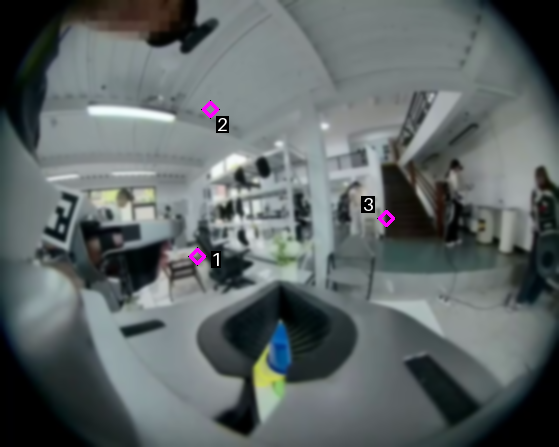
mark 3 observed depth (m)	2.58
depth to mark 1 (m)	1.62
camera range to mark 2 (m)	1.52
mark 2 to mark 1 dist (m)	2.20
